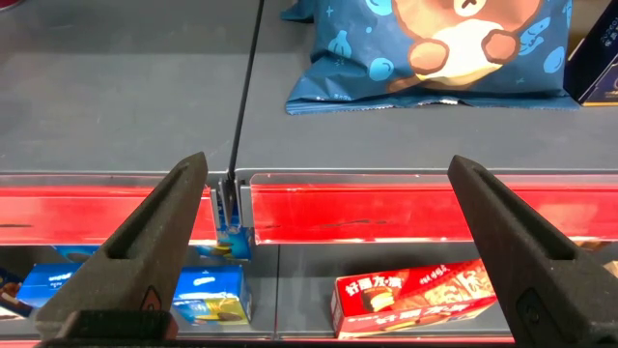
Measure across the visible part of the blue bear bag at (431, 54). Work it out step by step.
Real size: about 16.7 cm
Edge pixels: (311, 56), (566, 52)
Size in the image = sqrt((566 - 311)^2 + (56 - 52)^2) = 255 px
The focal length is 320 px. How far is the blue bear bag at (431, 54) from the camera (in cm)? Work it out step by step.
Depth = focal length * real size / size in the image = 320 * 16.7 / 255 = 21.0 cm
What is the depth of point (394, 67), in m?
0.197
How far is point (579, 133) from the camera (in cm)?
21.5
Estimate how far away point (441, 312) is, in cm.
47.0
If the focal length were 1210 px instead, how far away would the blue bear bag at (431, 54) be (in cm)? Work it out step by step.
Depth = focal length * real size / size in the image = 1210 * 16.7 / 255 = 79.2 cm
